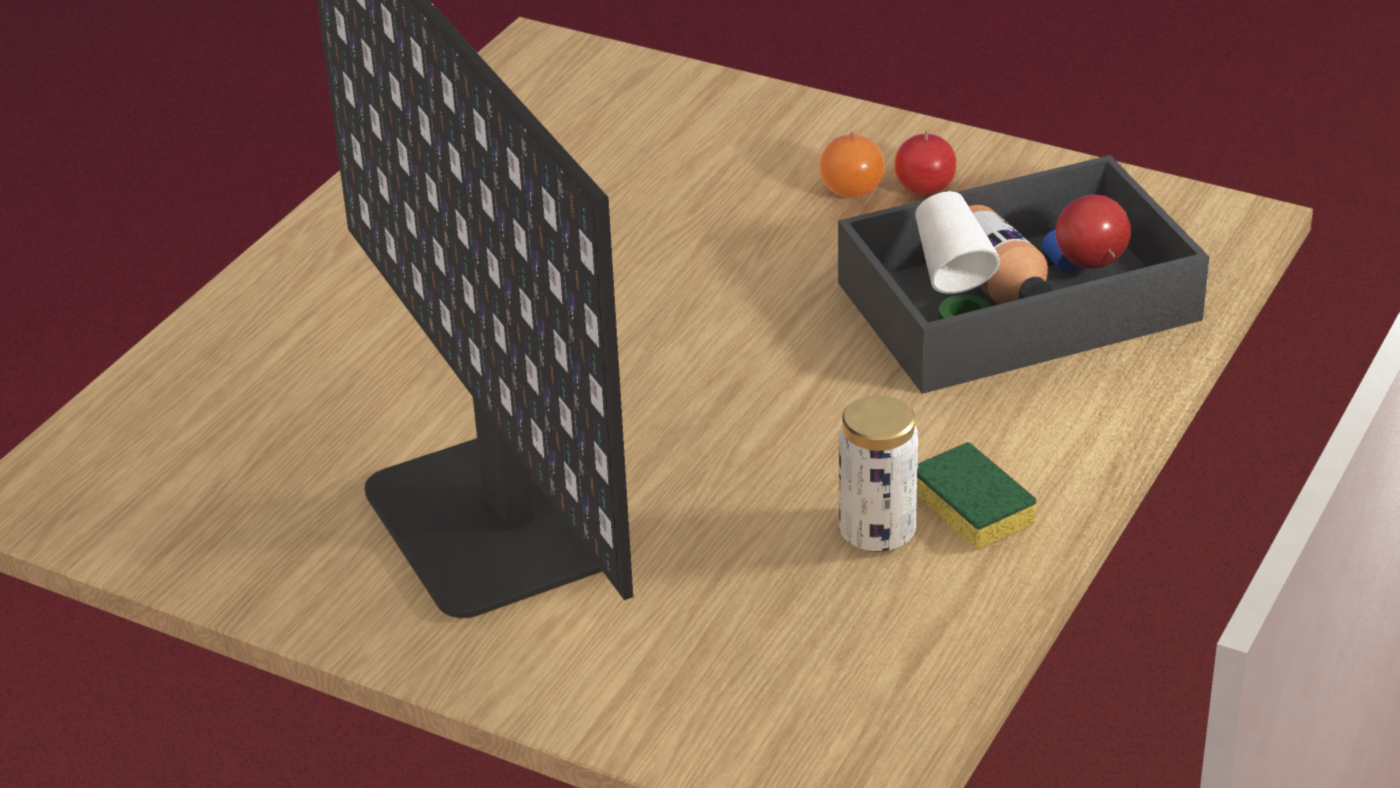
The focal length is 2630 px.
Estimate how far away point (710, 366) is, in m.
2.525
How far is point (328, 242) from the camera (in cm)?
271.8
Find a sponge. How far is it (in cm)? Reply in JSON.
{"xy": [974, 495], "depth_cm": 231.2}
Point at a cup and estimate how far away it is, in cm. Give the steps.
Location: (954, 244)
Edges: (946, 192), (970, 288)
Size in the image = √((970 − 946)² + (288 − 192)²) = 99 px
Physical size ≈ 9.7 cm
Depth = focal length × physical size ÷ size in the image = 2630 × 9.7 ÷ 99 = 257.7 cm
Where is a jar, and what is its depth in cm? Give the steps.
Location: (878, 473)
Edges: (878, 395), (878, 551)
Size in the image = 551 − 395 = 156 px
Physical size ≈ 13.9 cm
Depth = focal length × physical size ÷ size in the image = 2630 × 13.9 ÷ 156 = 234.3 cm
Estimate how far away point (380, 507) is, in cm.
235.5
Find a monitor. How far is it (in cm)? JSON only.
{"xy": [489, 306], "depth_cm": 213.3}
